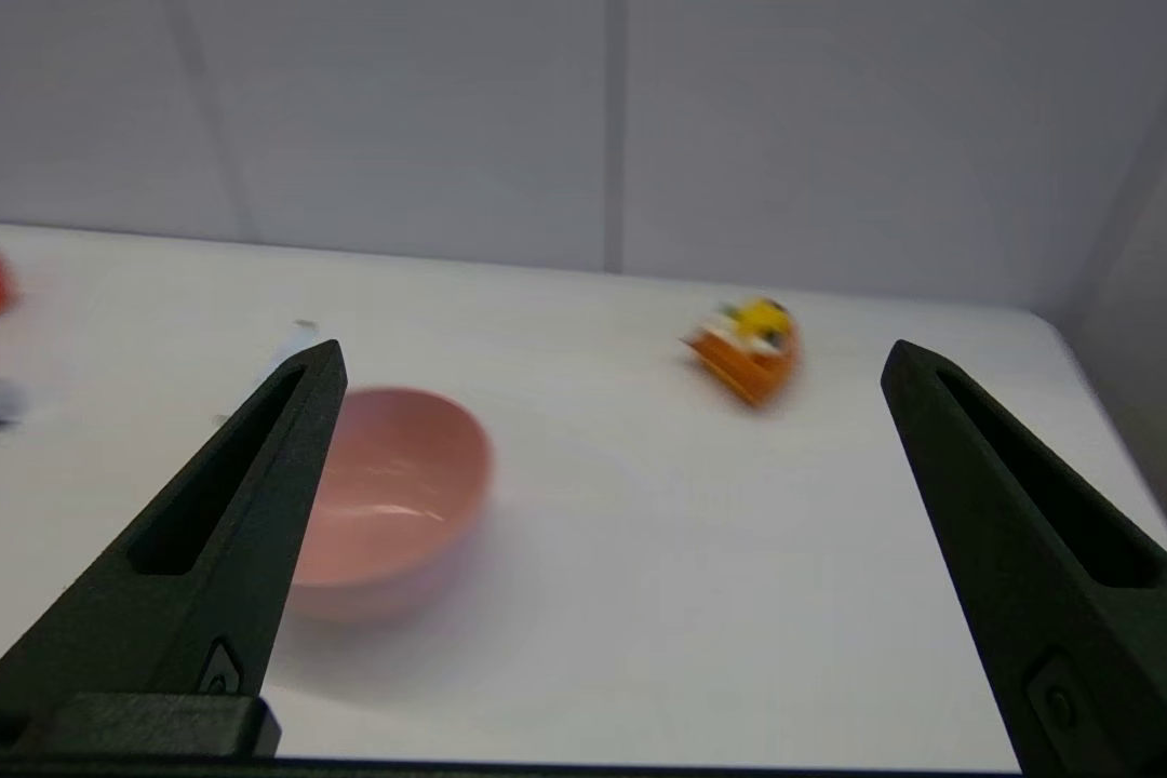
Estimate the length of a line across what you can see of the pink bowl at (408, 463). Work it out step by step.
Real size ≈ 13.0 cm
Edges: (364, 620), (429, 394)
Size in the image = √((429 - 364)² + (620 - 394)²) = 235 px
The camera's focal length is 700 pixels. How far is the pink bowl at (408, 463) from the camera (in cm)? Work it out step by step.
Depth = focal length × real size / size in the image = 700 × 13.0 / 235 = 38.7 cm
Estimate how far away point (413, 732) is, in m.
0.33
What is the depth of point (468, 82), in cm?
58.6
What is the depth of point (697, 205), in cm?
61.2
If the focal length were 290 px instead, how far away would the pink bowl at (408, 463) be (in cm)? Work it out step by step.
Depth = focal length × real size / size in the image = 290 × 13.0 / 235 = 16.0 cm
